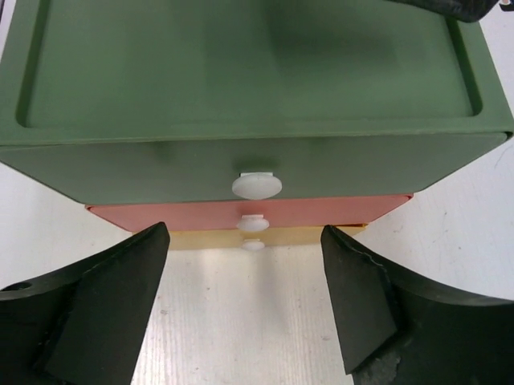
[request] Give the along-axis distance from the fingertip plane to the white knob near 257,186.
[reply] about 9 millimeters
